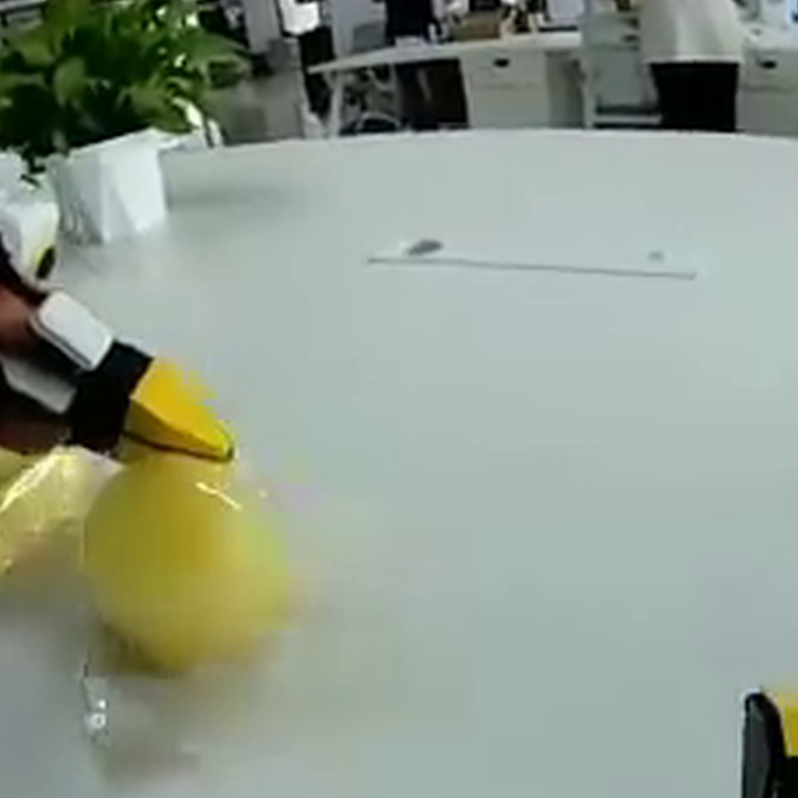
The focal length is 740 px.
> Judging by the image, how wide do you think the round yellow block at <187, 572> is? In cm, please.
8.9 cm
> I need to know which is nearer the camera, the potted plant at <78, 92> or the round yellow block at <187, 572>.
The closer one is the round yellow block.
